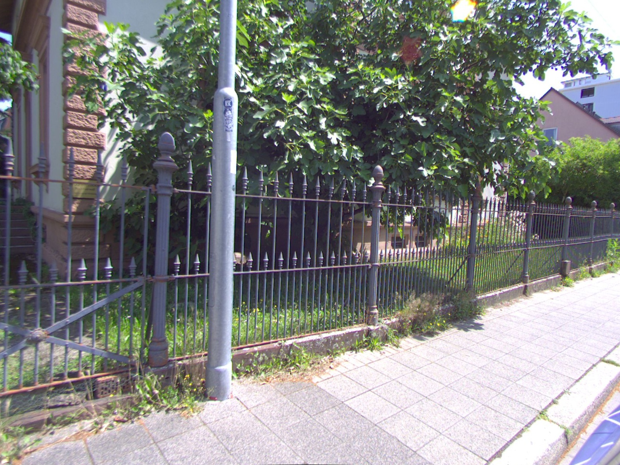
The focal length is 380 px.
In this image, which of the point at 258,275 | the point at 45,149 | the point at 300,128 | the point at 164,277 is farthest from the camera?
the point at 258,275

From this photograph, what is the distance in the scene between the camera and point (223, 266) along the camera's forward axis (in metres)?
6.54

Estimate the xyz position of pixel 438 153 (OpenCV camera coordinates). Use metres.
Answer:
(1.53, -0.90, 4.56)

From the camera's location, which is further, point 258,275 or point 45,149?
point 258,275

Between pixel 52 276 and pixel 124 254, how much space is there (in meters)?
4.02

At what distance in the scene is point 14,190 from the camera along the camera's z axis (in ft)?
6.72

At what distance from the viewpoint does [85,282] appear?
5.22m

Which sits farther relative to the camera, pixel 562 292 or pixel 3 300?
pixel 562 292

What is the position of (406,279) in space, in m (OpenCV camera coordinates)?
(1.48, 0.69, 5.94)

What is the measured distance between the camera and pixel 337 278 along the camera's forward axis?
5.62m

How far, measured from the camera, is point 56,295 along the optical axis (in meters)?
4.66

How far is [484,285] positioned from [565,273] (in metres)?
3.66

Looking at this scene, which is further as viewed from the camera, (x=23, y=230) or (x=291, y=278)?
(x=23, y=230)

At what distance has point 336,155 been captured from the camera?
4.34 m

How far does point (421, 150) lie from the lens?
4.47 metres

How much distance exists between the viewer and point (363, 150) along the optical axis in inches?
177

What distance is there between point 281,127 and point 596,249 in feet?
30.4

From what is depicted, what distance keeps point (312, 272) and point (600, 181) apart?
13908 mm

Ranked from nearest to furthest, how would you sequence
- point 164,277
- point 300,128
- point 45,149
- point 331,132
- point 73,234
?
point 45,149 < point 73,234 < point 300,128 < point 331,132 < point 164,277

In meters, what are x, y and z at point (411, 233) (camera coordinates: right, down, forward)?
(2.54, 0.01, 9.64)

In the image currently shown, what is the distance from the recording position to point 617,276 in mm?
9106

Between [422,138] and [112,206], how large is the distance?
4595 millimetres

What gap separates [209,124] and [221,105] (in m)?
1.59
